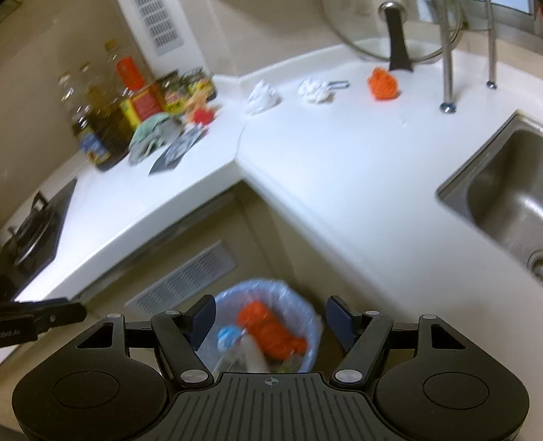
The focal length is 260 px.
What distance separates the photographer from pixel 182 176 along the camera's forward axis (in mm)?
383

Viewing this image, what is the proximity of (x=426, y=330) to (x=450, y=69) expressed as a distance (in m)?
0.396

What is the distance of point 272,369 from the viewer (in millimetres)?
409

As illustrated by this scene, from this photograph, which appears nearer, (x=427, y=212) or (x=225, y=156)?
(x=427, y=212)

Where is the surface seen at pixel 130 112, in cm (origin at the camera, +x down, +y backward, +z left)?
(-28.1, -56.3, 35.6)

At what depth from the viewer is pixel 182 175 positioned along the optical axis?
385 mm

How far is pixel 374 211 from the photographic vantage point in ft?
0.737

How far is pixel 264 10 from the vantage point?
1.444 feet

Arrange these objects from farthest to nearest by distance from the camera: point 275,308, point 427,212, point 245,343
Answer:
point 275,308
point 245,343
point 427,212

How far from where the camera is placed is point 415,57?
515mm

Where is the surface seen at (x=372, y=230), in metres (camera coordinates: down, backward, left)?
(0.008, -0.211, -0.085)

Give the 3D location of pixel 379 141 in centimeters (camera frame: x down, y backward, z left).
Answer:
(-10.1, -30.2, -13.6)

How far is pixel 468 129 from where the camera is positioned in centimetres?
27.8

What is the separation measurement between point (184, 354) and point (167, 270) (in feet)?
1.333

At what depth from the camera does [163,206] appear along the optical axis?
0.348 m

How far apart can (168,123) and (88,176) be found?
312mm

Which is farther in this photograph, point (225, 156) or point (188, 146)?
point (188, 146)

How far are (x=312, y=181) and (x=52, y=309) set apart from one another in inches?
11.00

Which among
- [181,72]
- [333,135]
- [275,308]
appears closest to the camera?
[333,135]

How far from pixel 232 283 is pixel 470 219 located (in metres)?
0.455

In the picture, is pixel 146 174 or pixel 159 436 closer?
pixel 159 436

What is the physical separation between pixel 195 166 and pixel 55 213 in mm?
457

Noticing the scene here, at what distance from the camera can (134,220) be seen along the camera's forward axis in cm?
34.2
